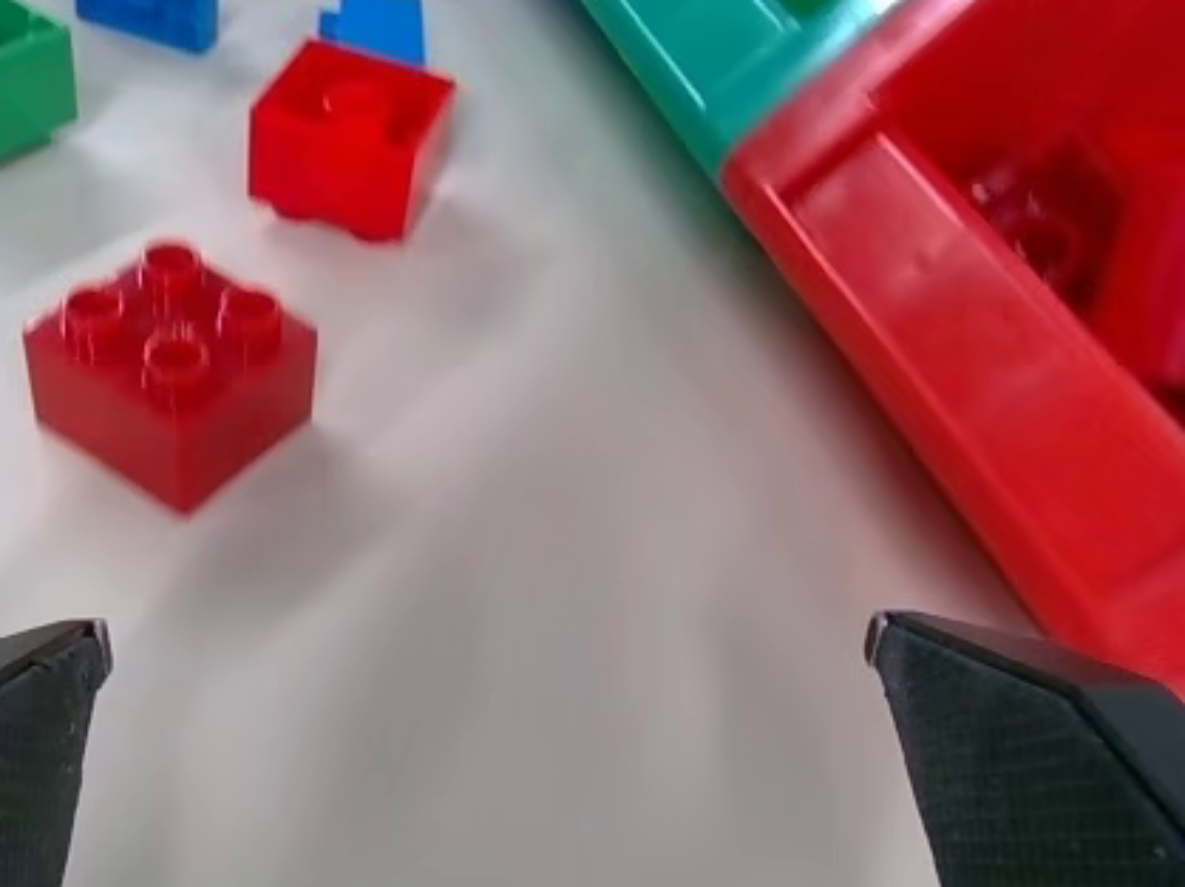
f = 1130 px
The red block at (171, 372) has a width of 3.8 centimeters.
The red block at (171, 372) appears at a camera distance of 15.8 centimeters.
